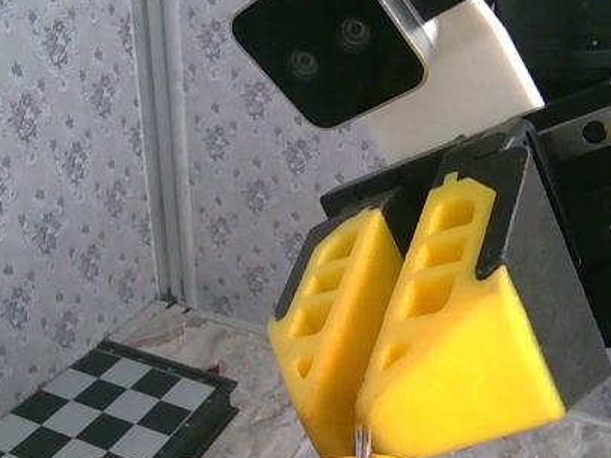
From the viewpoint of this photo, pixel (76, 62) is 683 millimetres away.
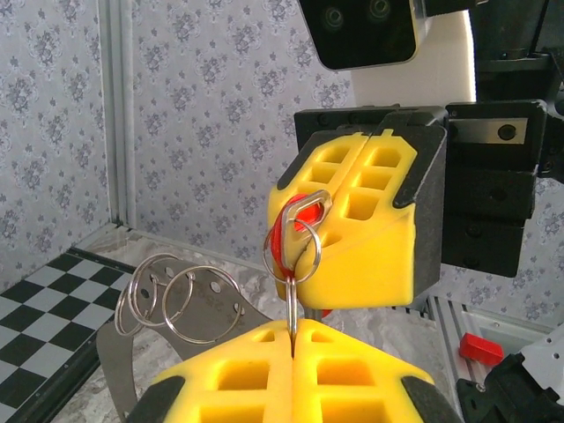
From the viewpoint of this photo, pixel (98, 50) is 643 millimetres away.
